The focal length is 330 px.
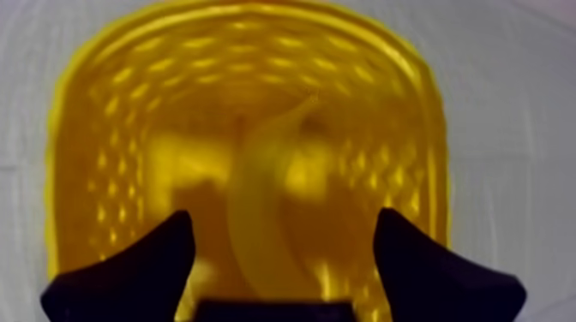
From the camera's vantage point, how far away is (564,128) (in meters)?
0.313

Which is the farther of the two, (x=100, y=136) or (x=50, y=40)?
(x=50, y=40)

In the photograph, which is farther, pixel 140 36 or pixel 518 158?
pixel 518 158

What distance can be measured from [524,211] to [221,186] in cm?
29.3

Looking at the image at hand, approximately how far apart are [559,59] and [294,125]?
382 millimetres

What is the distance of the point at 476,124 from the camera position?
28.0cm

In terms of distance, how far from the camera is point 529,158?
0.959 feet

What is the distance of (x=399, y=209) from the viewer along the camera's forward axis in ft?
0.598

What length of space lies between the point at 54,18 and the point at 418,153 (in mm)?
306

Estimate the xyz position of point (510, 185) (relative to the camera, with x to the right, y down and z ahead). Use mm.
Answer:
(211, 23, 282)

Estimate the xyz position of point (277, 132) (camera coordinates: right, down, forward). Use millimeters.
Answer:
(-14, -21, 233)

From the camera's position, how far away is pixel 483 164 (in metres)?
0.277

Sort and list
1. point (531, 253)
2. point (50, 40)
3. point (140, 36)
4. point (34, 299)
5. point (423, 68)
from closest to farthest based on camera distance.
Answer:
1. point (140, 36)
2. point (423, 68)
3. point (34, 299)
4. point (50, 40)
5. point (531, 253)

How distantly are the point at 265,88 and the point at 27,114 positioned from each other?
0.650ft

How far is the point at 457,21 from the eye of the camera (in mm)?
293

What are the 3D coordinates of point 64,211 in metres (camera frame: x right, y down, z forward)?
(-0.098, 0.021, 0.115)

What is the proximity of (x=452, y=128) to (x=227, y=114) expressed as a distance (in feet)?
0.629

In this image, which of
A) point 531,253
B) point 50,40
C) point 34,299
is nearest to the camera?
point 34,299

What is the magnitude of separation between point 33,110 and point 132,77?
0.135 metres

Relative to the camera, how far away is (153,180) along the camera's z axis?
0.672 ft

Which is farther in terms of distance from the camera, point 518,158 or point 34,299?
point 518,158

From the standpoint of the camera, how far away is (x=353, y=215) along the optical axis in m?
0.220

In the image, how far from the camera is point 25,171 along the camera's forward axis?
19.9cm
